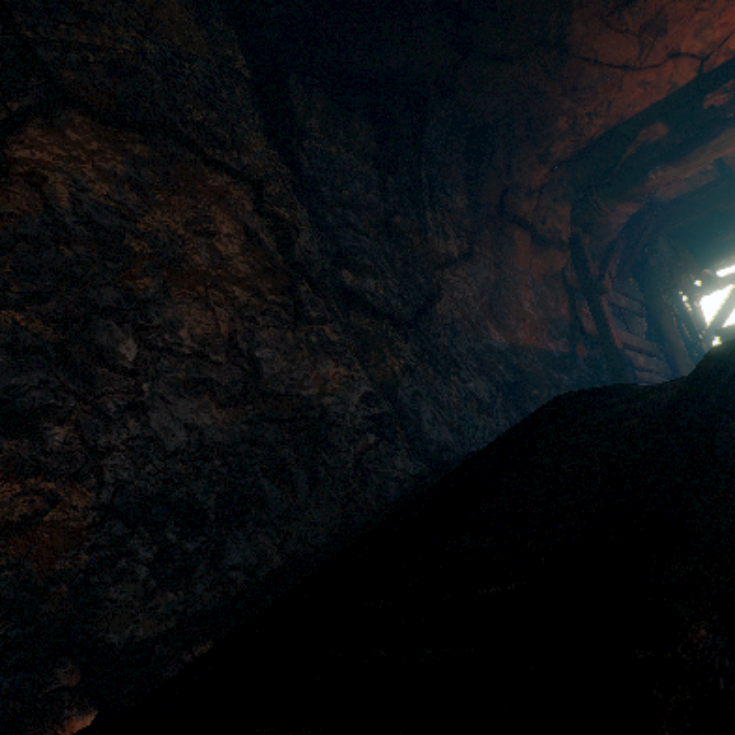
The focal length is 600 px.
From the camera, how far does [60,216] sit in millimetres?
3540

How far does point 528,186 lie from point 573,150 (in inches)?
28.1

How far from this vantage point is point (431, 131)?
6.73 meters

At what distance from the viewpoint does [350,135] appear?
6061 millimetres

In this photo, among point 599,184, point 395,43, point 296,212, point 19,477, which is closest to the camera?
point 19,477

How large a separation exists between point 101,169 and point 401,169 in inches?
137

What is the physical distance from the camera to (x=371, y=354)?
5.14 m

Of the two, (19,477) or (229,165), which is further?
(229,165)

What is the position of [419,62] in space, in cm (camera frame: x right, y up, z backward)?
(55, 323, -604)

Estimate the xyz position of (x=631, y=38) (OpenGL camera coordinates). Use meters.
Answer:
(2.83, 3.53, -6.14)

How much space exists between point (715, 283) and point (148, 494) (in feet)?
46.0

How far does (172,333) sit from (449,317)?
3433 mm

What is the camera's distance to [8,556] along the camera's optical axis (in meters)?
3.16

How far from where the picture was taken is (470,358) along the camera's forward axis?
6811mm

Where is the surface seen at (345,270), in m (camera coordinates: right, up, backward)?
(-0.20, 0.89, -5.31)

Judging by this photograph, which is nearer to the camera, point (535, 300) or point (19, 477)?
point (19, 477)

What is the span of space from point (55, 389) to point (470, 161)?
5725 millimetres

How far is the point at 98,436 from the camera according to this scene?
3.50 m

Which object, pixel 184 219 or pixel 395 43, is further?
pixel 395 43

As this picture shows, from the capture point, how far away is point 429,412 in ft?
16.5

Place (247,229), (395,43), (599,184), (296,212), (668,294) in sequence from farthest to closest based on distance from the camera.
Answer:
(668,294) → (599,184) → (395,43) → (296,212) → (247,229)

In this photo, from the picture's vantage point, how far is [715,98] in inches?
294

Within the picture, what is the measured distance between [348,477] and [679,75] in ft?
20.9
